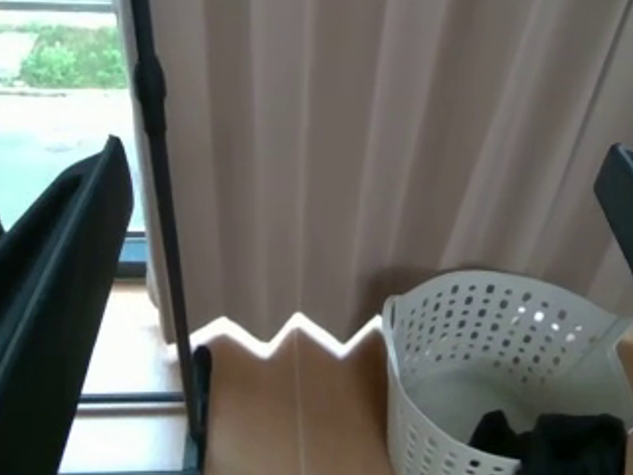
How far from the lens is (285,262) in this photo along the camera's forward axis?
1.320 metres

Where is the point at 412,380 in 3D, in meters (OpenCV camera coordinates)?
(0.201, 0.297, 1.348)

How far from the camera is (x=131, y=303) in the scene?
1.442m

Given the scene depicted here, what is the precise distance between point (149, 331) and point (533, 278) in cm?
81.3

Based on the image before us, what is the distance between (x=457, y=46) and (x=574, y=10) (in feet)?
0.572

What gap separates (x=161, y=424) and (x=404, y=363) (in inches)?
19.44

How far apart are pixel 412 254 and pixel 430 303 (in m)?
0.112

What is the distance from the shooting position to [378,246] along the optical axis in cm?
127.4

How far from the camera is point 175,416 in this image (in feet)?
4.183

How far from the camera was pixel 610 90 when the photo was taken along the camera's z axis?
0.979 meters

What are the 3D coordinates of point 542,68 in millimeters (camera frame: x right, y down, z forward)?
(342, -255, 944)

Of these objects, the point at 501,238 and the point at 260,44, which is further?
the point at 501,238

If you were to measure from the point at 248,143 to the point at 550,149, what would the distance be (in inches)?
19.91

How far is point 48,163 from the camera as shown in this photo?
4.703 ft

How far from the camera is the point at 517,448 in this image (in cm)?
104.5

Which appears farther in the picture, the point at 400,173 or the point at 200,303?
the point at 200,303

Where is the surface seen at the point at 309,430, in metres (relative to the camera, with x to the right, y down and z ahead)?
(-0.012, 0.382, 1.295)

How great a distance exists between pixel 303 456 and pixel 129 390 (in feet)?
1.211

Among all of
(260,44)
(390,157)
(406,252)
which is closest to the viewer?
(260,44)

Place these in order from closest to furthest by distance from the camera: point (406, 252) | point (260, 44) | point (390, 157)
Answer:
point (260, 44), point (390, 157), point (406, 252)

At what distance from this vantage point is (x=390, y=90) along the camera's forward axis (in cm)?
98.4

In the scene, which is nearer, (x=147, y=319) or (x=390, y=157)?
(x=390, y=157)

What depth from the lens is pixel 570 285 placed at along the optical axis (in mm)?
1388
